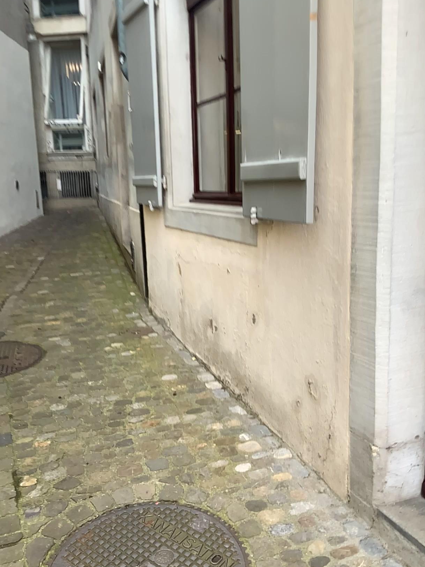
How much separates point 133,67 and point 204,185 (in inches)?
37.3

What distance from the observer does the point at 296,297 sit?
236cm

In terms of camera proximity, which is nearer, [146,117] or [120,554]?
[120,554]

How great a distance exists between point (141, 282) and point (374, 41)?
3.49 meters

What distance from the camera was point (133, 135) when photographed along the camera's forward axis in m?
4.07

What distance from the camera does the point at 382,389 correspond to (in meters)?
1.93

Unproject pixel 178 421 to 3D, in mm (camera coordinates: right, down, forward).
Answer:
(-174, 700, 2821)

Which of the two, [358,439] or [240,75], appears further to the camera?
[240,75]

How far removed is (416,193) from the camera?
1.83 metres

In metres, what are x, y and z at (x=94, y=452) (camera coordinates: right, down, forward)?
(-0.54, 0.78, 2.56)

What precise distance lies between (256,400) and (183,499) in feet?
2.54

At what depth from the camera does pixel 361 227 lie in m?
1.87

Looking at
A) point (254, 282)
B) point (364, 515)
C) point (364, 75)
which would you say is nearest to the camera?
point (364, 75)

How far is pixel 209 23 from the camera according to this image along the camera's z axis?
12.8ft

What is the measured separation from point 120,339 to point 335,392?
6.92ft

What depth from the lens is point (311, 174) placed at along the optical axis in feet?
6.72

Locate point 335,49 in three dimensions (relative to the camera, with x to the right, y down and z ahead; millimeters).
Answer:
(414, -789, 1900)

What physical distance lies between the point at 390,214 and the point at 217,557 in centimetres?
131

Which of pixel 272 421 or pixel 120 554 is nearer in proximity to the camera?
pixel 120 554

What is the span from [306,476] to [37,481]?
45.2 inches

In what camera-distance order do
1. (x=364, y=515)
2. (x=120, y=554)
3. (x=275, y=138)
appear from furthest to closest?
(x=275, y=138), (x=364, y=515), (x=120, y=554)

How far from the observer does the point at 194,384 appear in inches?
127

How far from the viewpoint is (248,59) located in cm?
234
